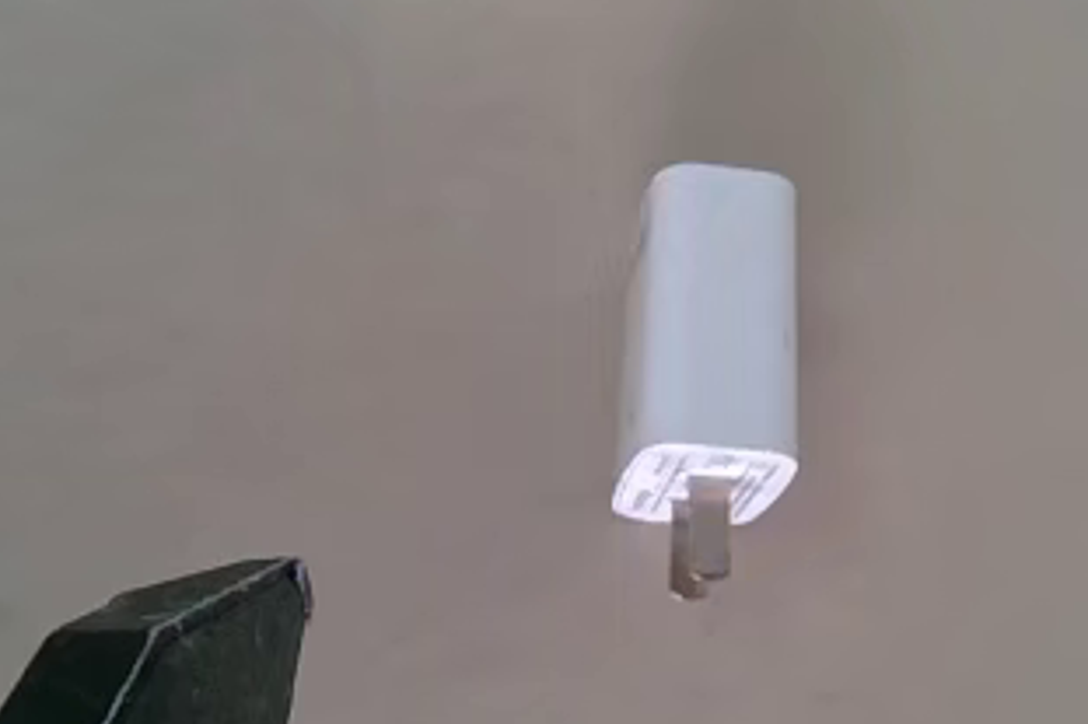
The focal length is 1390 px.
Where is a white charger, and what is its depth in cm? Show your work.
Pixel: (715, 344)
Endpoints: (696, 597), (726, 164)
Apparent size = √((726 − 696)² + (597 − 164)²) = 434 px
True size ≈ 6.9 cm
Depth = focal length × true size / apparent size = 1390 × 6.9 / 434 = 22.1 cm
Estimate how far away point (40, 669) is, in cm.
7.2
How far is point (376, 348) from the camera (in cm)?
22.9
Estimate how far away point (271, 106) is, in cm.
23.8
